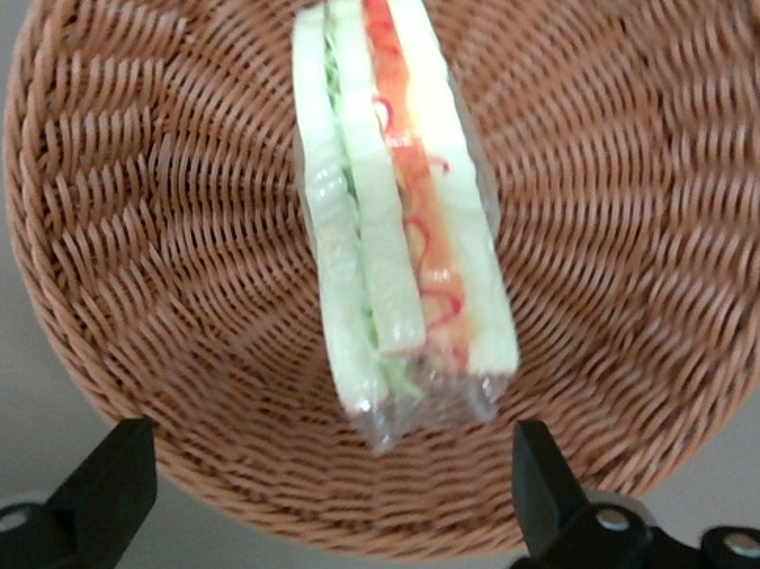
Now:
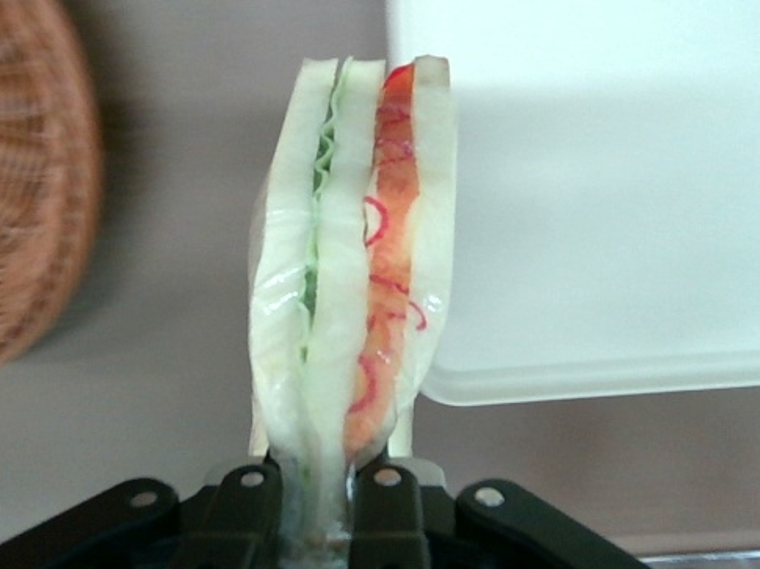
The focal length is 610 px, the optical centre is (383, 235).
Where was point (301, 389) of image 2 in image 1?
moved
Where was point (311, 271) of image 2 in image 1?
moved
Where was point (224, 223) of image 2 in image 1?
[712, 458]
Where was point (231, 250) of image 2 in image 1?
[700, 486]
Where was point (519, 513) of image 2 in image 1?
on the gripper
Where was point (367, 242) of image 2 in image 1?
moved
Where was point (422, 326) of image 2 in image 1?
moved
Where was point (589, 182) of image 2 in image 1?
out of view
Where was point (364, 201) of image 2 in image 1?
moved
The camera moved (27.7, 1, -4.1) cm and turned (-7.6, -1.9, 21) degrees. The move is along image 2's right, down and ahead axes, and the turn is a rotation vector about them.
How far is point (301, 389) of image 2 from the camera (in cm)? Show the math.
Match in image 1: it moved, so can't triangulate
Depth ~ 13.7 cm
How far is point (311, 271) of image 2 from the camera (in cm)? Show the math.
Match in image 1: it moved, so can't triangulate
Depth ~ 14.8 cm
